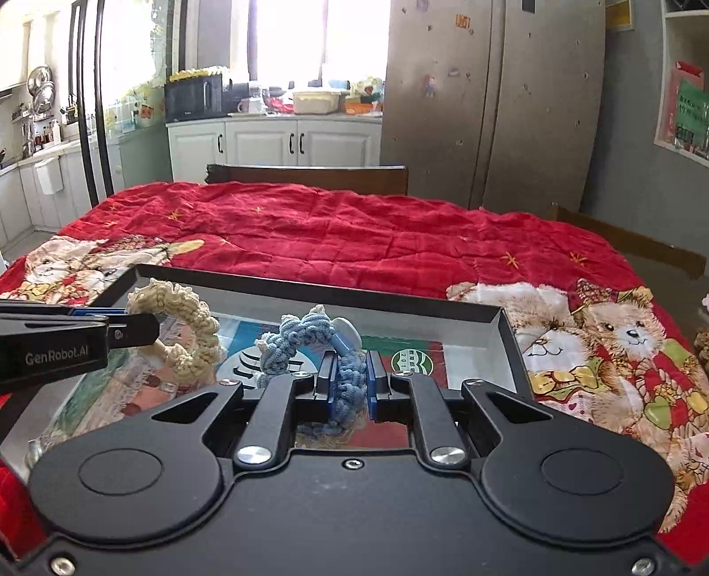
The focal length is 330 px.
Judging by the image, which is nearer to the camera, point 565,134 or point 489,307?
point 489,307

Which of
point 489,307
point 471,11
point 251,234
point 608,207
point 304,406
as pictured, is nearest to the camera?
point 304,406

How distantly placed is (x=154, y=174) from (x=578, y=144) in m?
2.391

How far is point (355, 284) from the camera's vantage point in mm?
311

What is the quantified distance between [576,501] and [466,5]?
1.396 m

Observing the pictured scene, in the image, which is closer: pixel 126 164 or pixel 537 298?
pixel 537 298

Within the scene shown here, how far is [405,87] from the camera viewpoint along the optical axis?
1096mm

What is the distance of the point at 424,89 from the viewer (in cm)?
108.5

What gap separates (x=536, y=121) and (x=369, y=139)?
829mm

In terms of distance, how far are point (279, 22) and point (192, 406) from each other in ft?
7.844

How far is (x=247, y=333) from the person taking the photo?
0.239 m

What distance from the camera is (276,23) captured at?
5.460 feet

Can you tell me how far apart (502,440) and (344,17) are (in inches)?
88.91

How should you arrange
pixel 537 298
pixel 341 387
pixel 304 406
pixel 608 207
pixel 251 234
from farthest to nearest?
pixel 608 207 > pixel 251 234 > pixel 537 298 > pixel 341 387 > pixel 304 406

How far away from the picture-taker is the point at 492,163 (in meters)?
1.175

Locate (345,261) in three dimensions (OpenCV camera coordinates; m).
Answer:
(-0.007, -0.018, 0.347)

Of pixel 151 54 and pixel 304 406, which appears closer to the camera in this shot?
pixel 304 406

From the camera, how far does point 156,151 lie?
178.7cm

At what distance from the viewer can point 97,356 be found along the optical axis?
10.3 cm

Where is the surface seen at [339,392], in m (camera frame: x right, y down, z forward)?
(-0.005, 0.043, 0.119)

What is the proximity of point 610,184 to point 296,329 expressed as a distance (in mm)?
1430

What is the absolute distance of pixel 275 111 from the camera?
1.643 meters

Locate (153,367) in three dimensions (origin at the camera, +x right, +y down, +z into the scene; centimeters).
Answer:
(-14.5, 6.4, 20.2)
